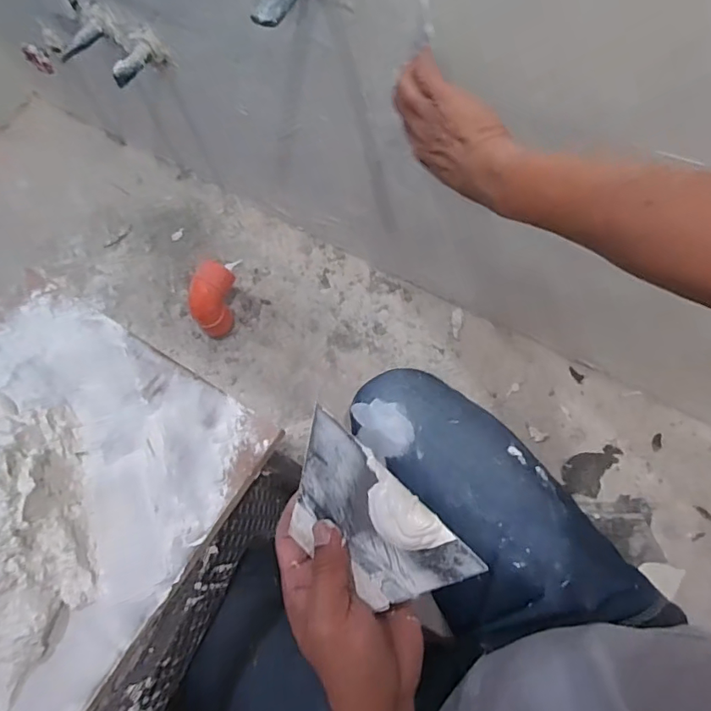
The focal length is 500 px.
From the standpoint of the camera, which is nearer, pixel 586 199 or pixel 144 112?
pixel 586 199

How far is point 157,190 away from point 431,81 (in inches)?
32.25

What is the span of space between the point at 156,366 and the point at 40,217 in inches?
34.50

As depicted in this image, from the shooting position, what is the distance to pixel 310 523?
35.4 centimetres

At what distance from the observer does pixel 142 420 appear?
433 millimetres

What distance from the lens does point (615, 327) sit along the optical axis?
871 mm

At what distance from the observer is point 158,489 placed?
41.0cm

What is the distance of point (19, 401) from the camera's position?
0.44m

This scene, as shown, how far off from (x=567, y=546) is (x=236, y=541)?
1.097 ft

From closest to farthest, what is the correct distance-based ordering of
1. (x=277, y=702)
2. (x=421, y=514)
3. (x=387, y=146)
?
(x=421, y=514)
(x=277, y=702)
(x=387, y=146)

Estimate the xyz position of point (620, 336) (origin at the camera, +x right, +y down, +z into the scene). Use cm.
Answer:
(46.6, -3.3, 87.1)

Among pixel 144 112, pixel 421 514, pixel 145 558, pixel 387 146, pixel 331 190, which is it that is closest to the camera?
pixel 421 514

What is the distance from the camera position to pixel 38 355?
0.46 meters

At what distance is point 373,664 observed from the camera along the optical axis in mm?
306

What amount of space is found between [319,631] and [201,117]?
86.2cm

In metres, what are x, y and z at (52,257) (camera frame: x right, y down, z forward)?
(-0.628, -0.201, 1.074)

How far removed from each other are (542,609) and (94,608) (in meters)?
0.40

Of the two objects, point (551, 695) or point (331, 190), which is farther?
point (331, 190)

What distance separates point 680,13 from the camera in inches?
15.41

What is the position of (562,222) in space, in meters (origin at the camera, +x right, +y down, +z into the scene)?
(0.158, -0.101, 0.382)

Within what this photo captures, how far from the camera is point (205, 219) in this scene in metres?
1.07

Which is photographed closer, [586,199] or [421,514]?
[421,514]

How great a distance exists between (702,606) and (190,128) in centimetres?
120.2
